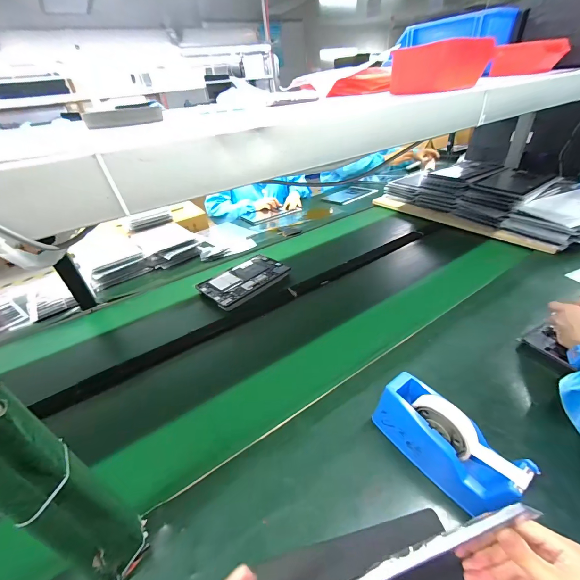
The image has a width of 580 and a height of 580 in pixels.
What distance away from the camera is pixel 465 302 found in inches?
29.82

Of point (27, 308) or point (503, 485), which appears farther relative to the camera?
point (27, 308)

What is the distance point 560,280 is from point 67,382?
1.431 m

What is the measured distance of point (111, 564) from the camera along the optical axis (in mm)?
335

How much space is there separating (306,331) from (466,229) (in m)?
0.735

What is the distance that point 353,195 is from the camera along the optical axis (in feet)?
5.121

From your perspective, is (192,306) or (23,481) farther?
(192,306)

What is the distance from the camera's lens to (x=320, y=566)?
365 millimetres

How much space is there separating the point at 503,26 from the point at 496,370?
1.057 m

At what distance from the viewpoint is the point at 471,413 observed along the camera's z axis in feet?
1.794

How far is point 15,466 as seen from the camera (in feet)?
0.761

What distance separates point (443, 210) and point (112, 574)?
133.9 cm

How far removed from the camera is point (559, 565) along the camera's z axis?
24.5 cm

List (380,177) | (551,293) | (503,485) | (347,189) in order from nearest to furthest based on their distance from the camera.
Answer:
1. (503,485)
2. (551,293)
3. (347,189)
4. (380,177)

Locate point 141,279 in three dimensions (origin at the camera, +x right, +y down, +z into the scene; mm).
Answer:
(-517, -37, 1015)

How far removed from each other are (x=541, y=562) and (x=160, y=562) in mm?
413

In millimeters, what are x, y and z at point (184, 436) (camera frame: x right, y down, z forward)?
(-188, 260, 518)

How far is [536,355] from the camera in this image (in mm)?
590

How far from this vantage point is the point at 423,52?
48.1 cm

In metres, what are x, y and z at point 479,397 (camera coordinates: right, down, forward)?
(0.369, 0.208, 0.568)

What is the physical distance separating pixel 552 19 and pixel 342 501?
133.9 cm

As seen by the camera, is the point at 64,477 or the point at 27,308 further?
the point at 27,308

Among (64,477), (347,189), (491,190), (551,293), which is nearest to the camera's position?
(64,477)
